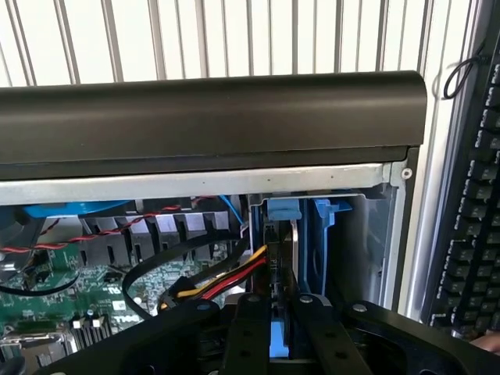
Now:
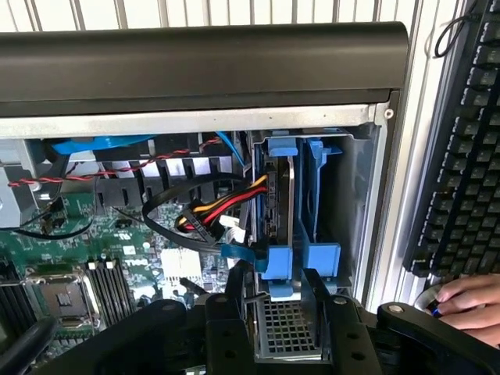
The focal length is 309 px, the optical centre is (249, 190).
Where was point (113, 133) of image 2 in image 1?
[88, 199]
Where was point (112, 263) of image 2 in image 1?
[99, 321]
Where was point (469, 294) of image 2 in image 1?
out of view
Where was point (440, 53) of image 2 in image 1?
[449, 95]
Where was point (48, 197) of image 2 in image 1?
[12, 267]
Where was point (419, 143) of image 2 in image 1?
[431, 187]
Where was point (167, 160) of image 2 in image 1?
[157, 216]
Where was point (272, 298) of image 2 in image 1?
out of view
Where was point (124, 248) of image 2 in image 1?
[114, 302]
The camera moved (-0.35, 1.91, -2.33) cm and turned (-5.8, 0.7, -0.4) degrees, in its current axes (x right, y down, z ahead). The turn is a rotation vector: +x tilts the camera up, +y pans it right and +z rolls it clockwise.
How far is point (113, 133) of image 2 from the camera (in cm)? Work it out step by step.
Match in image 1: (88, 199)
Lens distortion: small
Corrected for the turn = (88, 199) rotated by (5.8, -0.7, 0.4) degrees = (83, 166)
Disparity in y = 166 - 133 = 33 px
Pixels from centre = 166 - 190 = -24 px
Depth = (focal length × move down - pixels from centre × move ahead) / disparity = (309 × 1.91 - (-24) × (-2.33)) / 33 = (590.19 - 55.92) / 33 = 534.27 / 33 = 16.2 cm
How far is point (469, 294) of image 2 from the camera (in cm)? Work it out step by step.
Match in image 1: out of view, so can't triangulate
Depth by eye ≈ 38.6 cm
